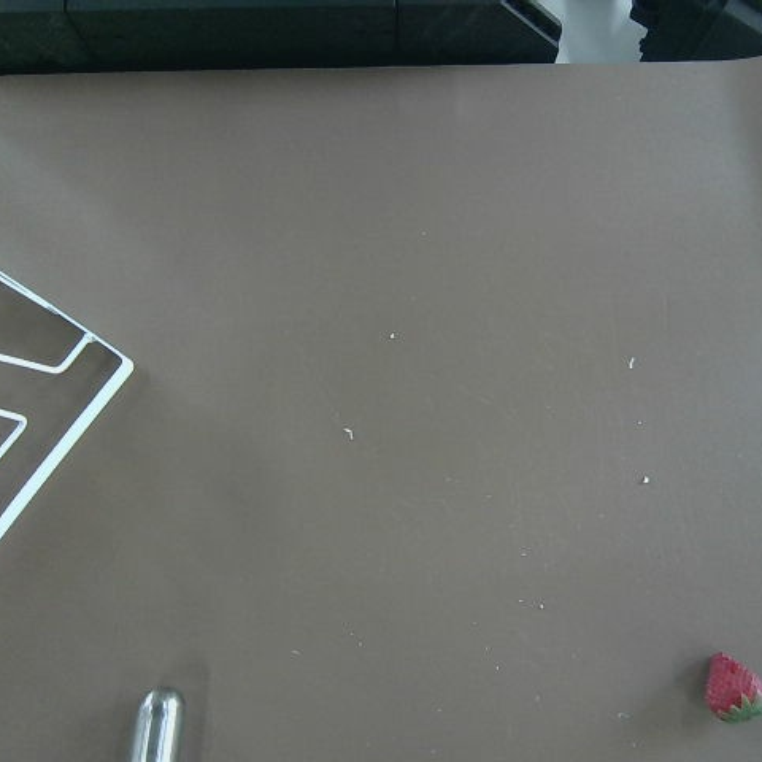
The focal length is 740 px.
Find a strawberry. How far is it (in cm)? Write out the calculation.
Position in the image: (734, 691)
Endpoints: (717, 714), (749, 670)
Size in the image = √((749 − 717)² + (714 − 670)²) = 54 px
Actual size ≈ 2.9 cm
Distance = focal length × actual size ÷ size in the image = 740 × 2.9 ÷ 54 = 39.7 cm
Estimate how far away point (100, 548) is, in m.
0.404
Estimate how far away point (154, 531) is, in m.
0.408
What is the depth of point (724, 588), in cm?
43.4
